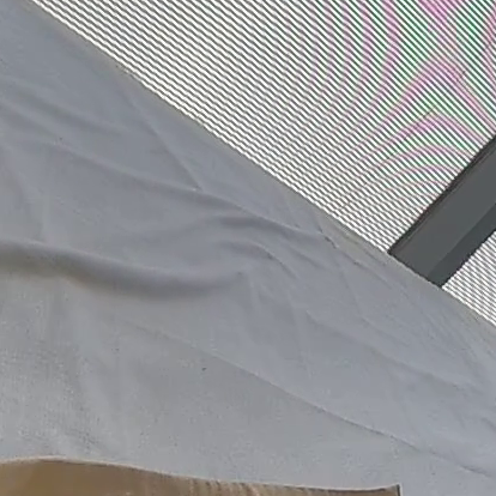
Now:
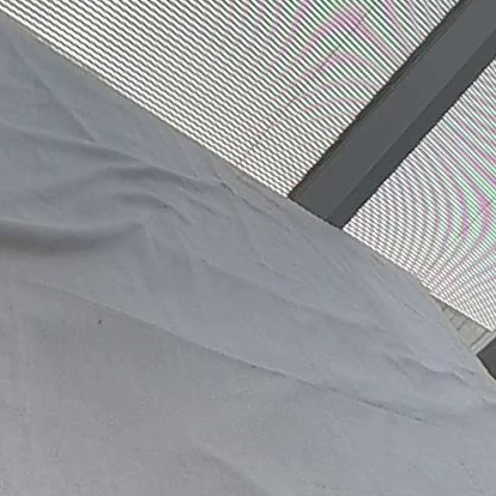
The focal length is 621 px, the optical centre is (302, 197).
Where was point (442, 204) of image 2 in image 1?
out of view
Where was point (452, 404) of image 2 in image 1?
out of view
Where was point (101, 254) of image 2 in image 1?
[205, 302]
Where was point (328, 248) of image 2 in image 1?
[428, 305]
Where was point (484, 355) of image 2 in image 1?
out of view
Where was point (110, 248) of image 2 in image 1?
[214, 297]
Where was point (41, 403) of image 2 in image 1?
[142, 447]
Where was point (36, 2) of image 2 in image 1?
[144, 55]
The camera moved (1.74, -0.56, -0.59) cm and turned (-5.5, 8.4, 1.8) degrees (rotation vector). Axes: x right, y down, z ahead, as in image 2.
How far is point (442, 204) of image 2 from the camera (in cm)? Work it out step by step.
Same point in image 1: out of view, so can't triangulate
Depth by eye: about 175.1 cm
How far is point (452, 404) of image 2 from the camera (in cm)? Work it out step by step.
Same point in image 1: out of view, so can't triangulate
Depth by eye: about 102.0 cm
